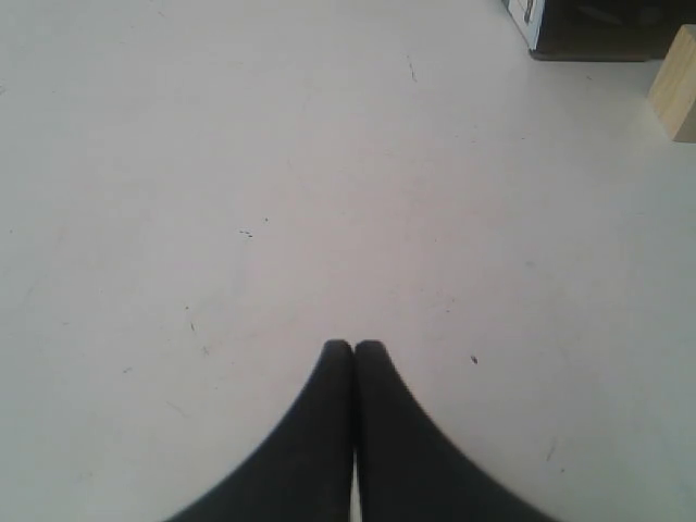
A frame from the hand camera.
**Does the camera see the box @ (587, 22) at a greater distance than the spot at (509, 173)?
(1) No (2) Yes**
2

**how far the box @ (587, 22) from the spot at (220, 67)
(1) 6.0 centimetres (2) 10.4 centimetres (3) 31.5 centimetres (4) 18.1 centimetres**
3

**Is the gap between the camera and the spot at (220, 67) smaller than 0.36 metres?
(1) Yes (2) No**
2

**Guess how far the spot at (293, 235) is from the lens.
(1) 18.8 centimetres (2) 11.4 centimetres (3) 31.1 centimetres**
3

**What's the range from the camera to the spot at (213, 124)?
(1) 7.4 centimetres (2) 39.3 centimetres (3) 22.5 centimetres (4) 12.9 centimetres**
2

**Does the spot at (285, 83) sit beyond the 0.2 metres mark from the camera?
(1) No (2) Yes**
2

